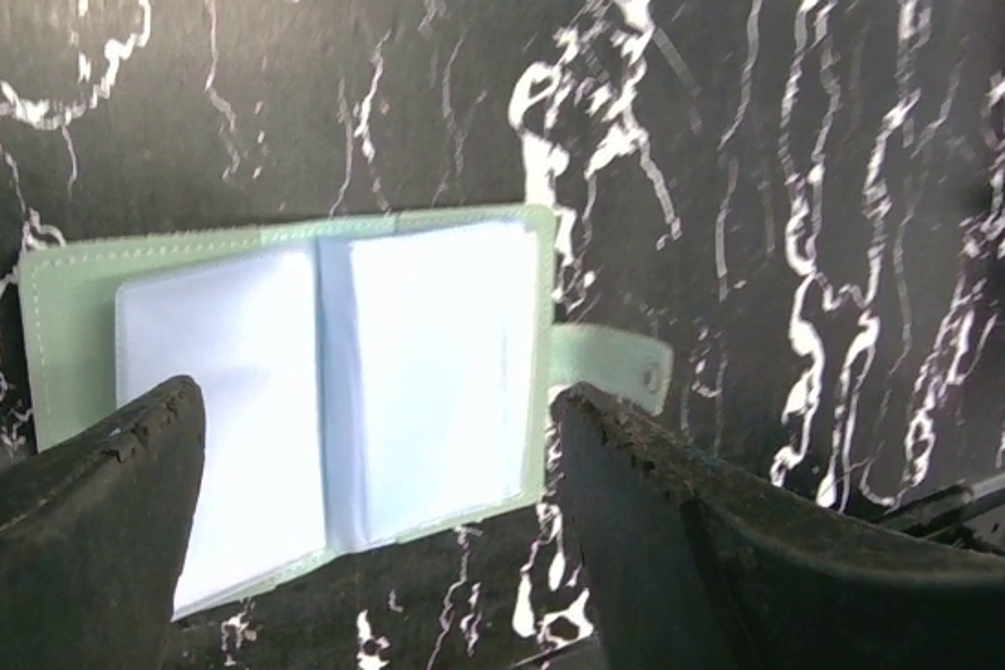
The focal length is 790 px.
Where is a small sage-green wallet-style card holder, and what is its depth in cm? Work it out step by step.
Location: (365, 341)
Endpoints: (332, 221), (372, 546)
Size in the image = √((372 - 332)² + (546 - 221)²) = 327 px
Physical size ≈ 9.7 cm
Distance from the camera = focal length × physical size / size in the image = 790 × 9.7 / 327 = 23.4 cm
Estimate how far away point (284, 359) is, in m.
0.212
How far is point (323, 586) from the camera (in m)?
0.246
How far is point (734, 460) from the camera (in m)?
0.333
